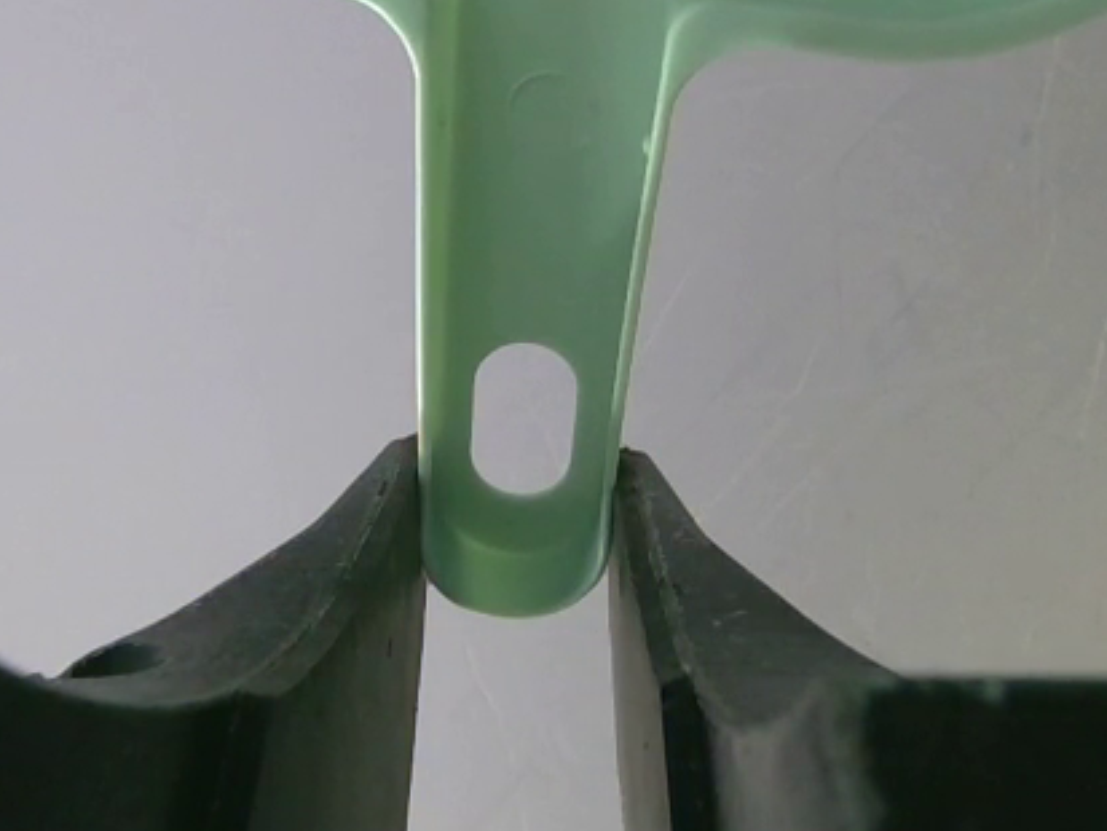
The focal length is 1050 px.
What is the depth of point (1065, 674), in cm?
29.5
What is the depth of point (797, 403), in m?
0.315
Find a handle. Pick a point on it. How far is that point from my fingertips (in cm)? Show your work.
Where the fingertips would meet: at (530, 467), depth: about 14.9 cm
Handle: at (542, 68), depth: about 11.0 cm
Ahead = object depth - fingertip depth = 11.0 - 14.9 = -3.9 cm
Right of the fingertips: about 0.3 cm
Down from the fingertips: about -4.6 cm
Total distance = sqrt(ahead^2 + right^2 + down^2) = sqrt((-3.9)^2 + 0.3^2 + (-4.6)^2) = 6.0 cm
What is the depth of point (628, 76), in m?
0.110
